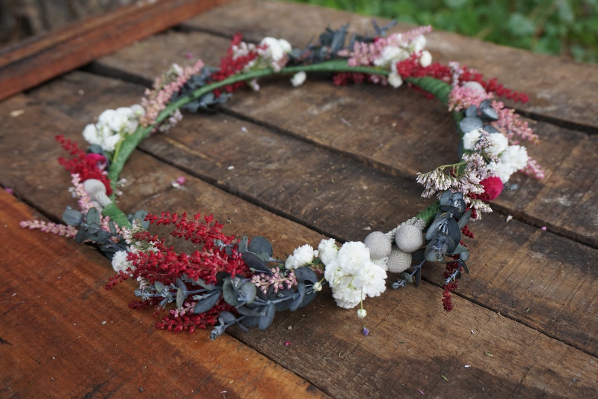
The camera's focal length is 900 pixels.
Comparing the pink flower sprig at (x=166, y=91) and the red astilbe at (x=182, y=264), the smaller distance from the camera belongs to the red astilbe.
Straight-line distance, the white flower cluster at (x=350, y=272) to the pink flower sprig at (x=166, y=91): 0.220m.
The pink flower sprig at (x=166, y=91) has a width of 0.028m.
